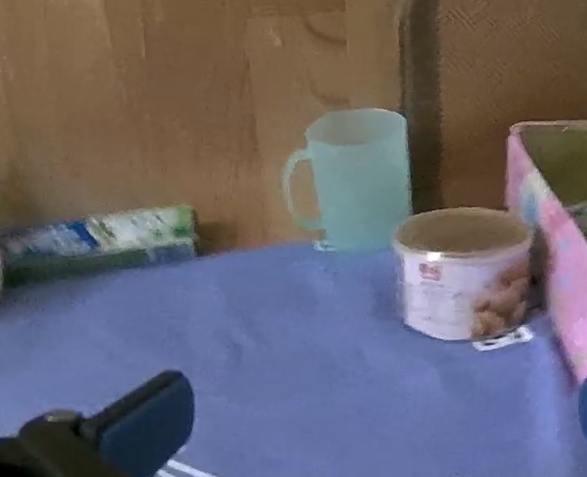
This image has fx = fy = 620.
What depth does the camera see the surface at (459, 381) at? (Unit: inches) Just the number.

12.0

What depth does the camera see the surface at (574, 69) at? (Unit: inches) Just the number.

20.1

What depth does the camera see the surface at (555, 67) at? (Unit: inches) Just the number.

20.1

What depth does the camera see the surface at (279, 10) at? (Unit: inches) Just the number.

19.9

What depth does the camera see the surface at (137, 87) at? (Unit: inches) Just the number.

20.5

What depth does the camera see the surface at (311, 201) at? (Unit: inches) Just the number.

20.1

